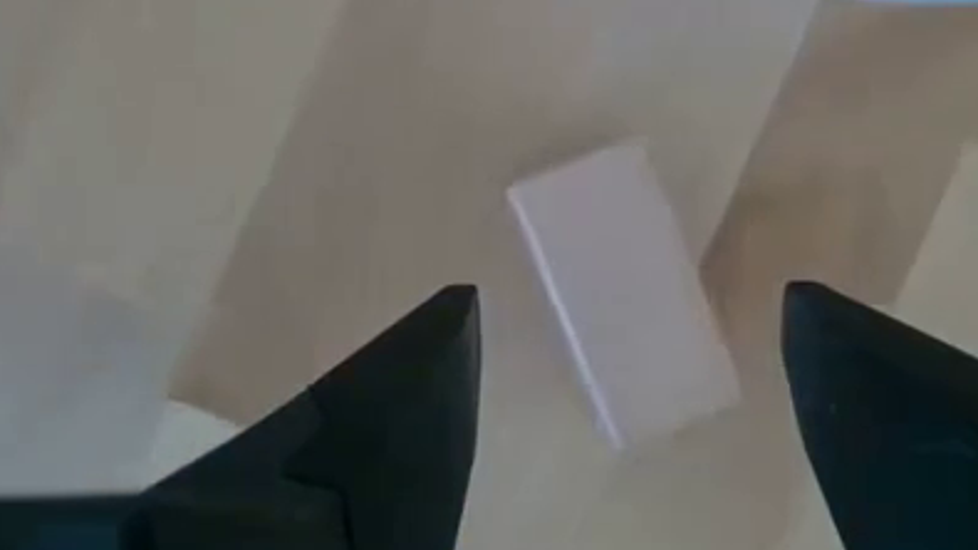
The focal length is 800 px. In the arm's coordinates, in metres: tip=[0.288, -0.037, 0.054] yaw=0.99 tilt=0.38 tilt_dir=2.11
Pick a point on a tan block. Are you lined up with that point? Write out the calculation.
Tan block: pixel (625, 325)
Going straight down, the gripper lands at: (551, 274)
Error right in the picture ≈ 0.017 m
Error up in the picture ≈ -0.011 m
Picture right, in the arm's axes = (cos(yaw), sin(yaw)) = (cos(0.99), sin(0.99)) = (0.549, 0.836)
Picture up, in the arm's axes = (-sin(yaw), cos(yaw)) = (-0.836, 0.549)
Move = error right * picture right + error up * picture up = 0.017 * (0.549, 0.836) + (-0.011) * (-0.836, 0.549) = (0.019, 0.008) m
Goal = tip + move = (0.288, -0.037) + (0.019, 0.008) = (0.307, -0.029) m
Length of the move = sqrt(0.019^2 + 0.008^2) = 0.021 m
Lined up (within 0.02 m)? 0.021 >= 0.02, so no
